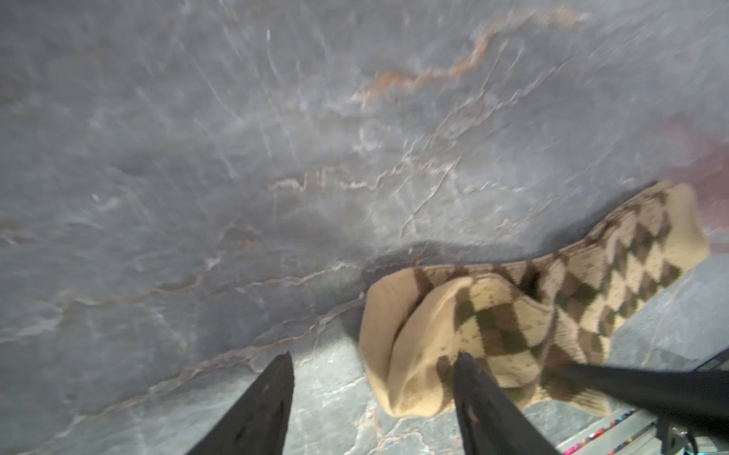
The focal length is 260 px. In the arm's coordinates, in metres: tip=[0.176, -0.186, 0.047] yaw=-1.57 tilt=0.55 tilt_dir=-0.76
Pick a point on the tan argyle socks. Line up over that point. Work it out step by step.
Tan argyle socks: pixel (513, 315)
Where the gripper would land: (339, 326)
Gap right in the picture ≈ 0.087 m
Gap up in the picture ≈ 0.002 m
Picture right, in the arm's axes = (cos(yaw), sin(yaw)) = (cos(-1.57), sin(-1.57)) = (0.001, -1.000)
Picture up, in the arm's axes = (-sin(yaw), cos(yaw)) = (1.000, 0.001)
Move = gap right × picture right + gap up × picture up = 0.087 × (0.001, -1.000) + 0.002 × (1.000, 0.001) = (0.002, -0.087) m
New position = tip + move = (0.176, -0.186) + (0.002, -0.087) = (0.178, -0.273) m
Distance to move = √(0.002² + (-0.087)²) = 0.087 m
Already lined up (within 0.02 m)? 0.087 ≥ 0.02, so no
